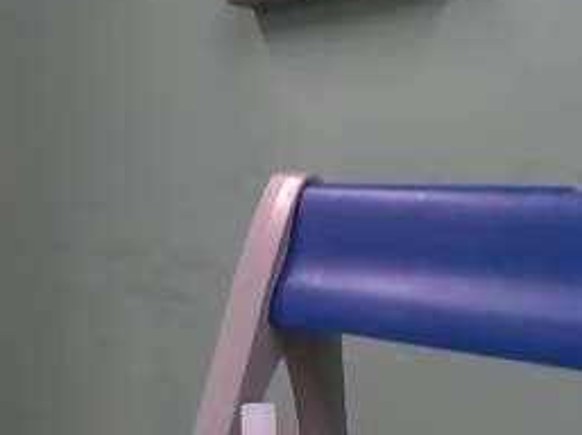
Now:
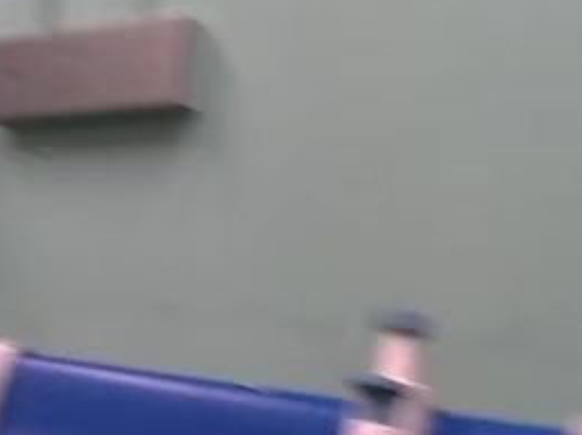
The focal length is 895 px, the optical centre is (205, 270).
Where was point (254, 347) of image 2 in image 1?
hidden
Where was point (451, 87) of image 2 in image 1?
out of view
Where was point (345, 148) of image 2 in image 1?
out of view
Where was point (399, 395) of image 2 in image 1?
out of view
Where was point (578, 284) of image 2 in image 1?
out of view
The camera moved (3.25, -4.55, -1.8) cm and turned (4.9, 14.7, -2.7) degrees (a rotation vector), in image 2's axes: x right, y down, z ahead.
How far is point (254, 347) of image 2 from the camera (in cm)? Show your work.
In image 1: hidden, so can't triangulate
Depth by eye ≈ 81.5 cm
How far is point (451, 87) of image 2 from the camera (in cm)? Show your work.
In image 1: out of view, so can't triangulate
Depth by eye ≈ 73.6 cm
